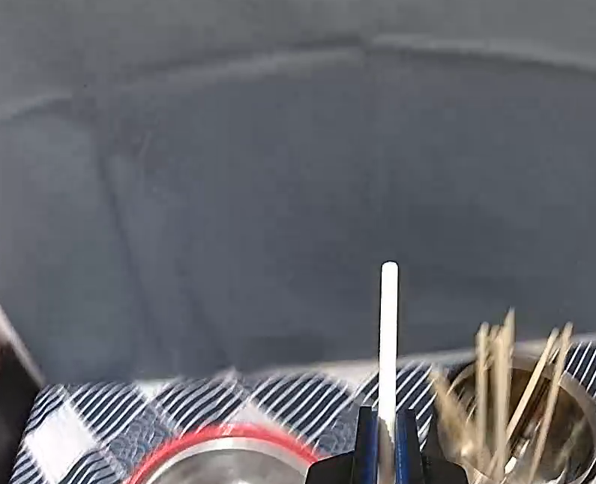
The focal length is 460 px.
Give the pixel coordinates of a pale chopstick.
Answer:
[387,360]

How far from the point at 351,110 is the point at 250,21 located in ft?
0.304

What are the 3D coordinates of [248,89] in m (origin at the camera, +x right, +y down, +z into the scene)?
(-0.036, -0.103, 0.298)

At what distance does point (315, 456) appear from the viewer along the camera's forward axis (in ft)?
1.065

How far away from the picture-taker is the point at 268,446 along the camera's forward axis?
1.108 feet

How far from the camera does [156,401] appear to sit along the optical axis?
446 mm

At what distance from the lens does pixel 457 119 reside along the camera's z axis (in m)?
0.308

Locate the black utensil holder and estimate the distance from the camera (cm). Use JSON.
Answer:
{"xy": [522, 457], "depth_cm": 25.2}

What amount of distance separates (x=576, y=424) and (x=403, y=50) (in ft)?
0.875

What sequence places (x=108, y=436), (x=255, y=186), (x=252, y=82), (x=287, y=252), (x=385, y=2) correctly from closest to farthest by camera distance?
1. (x=385, y=2)
2. (x=252, y=82)
3. (x=255, y=186)
4. (x=287, y=252)
5. (x=108, y=436)

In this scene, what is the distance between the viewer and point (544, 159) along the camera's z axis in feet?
1.062

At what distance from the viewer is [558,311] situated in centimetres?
42.7

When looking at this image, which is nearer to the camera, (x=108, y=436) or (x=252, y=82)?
(x=252, y=82)

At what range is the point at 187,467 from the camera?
33.5cm

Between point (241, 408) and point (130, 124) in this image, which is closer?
point (130, 124)

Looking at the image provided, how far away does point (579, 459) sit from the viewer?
8.26 inches

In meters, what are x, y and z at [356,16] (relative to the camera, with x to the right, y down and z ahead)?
(0.031, -0.146, 0.269)

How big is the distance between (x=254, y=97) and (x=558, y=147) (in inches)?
9.16

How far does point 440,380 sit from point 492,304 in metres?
0.219
